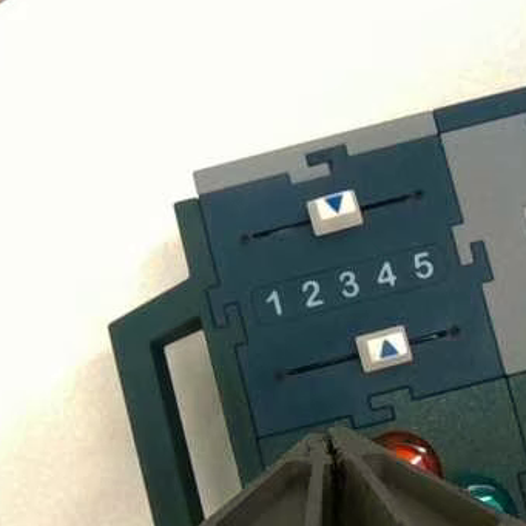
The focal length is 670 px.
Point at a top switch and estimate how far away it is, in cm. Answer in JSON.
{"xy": [332, 210], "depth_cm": 25.0}
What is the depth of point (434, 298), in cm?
26.1
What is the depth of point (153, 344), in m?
0.27
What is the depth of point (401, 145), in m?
0.27
